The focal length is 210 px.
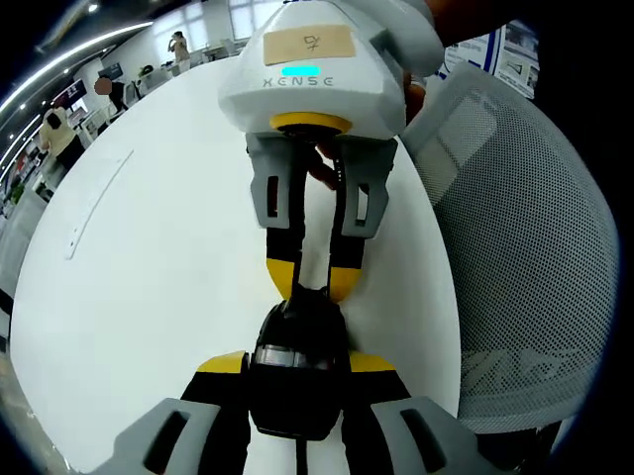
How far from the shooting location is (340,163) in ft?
0.388

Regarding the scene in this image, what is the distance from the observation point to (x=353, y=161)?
11.2cm

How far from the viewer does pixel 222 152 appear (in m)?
0.292

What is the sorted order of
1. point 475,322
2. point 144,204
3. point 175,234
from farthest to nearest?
point 144,204 → point 175,234 → point 475,322

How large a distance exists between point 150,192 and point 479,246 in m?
0.468

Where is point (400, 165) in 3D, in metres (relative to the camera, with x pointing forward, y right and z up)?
(0.263, 0.135, 0.123)

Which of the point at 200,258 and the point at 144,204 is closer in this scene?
the point at 200,258

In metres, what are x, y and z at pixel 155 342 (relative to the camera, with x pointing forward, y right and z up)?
(0.158, -0.155, -0.094)

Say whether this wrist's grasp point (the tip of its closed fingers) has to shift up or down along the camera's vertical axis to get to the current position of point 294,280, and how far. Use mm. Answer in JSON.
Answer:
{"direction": "up", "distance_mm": 36}

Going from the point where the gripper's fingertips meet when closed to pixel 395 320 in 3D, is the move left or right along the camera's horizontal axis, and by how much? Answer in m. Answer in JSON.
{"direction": "right", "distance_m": 0.075}

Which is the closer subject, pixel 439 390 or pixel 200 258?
pixel 439 390

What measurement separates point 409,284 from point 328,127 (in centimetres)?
16.8

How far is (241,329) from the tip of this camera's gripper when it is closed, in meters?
0.081

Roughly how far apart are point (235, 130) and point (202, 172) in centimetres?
12.4

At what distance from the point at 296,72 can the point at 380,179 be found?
0.085m

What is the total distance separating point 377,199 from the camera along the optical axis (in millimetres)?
121

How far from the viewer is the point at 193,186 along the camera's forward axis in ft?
0.846

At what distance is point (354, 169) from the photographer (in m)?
0.114

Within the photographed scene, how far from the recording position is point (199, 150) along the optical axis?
0.304 metres

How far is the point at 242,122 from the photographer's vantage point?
67mm

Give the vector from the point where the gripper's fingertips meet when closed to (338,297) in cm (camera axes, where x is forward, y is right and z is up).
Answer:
(4.0, 2.0, 2.3)

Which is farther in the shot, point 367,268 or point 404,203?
point 404,203

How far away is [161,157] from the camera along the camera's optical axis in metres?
0.313

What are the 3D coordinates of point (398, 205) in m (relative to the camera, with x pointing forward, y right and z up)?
(0.227, 0.108, 0.054)

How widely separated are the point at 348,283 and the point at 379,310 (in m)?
0.050

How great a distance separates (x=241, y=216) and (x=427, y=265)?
0.208m

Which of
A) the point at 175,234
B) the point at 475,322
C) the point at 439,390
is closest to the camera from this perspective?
the point at 439,390
